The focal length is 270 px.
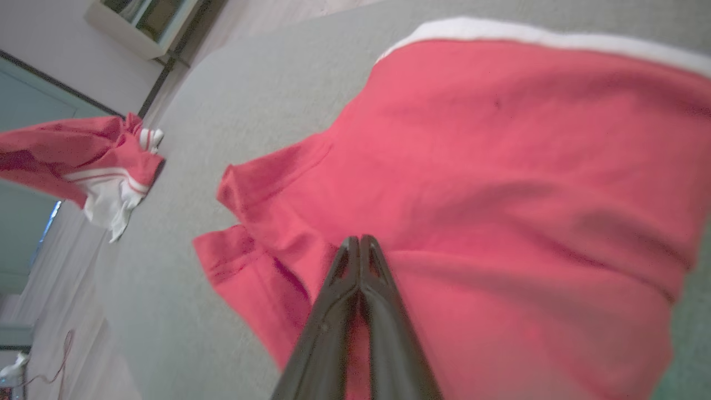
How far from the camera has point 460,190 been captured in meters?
0.096

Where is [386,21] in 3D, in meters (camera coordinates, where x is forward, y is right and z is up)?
(0.240, 0.027, 0.178)

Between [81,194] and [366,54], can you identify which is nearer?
[366,54]

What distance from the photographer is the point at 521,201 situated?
0.087 m

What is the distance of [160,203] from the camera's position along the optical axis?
34.4cm

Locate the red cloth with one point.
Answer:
[500, 167]

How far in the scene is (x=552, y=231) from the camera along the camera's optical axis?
0.272ft

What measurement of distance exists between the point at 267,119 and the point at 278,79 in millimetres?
58

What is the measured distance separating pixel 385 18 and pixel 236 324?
28.8 centimetres

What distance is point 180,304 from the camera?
0.828 ft

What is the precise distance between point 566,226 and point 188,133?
426 millimetres

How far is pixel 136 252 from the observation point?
348 mm

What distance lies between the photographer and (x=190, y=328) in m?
0.235

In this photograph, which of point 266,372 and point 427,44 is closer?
point 427,44

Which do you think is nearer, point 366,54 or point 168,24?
point 366,54

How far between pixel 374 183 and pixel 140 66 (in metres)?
2.425

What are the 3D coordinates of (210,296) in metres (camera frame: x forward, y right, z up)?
(0.228, -0.121, -0.063)

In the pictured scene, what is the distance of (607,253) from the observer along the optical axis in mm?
76
